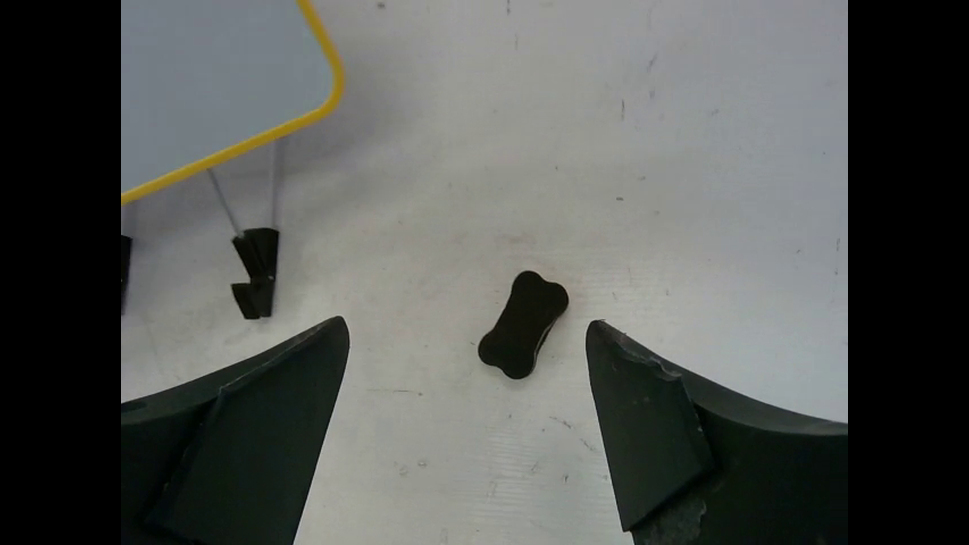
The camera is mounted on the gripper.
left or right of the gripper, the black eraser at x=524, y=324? right
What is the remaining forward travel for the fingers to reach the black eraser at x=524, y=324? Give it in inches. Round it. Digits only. 3
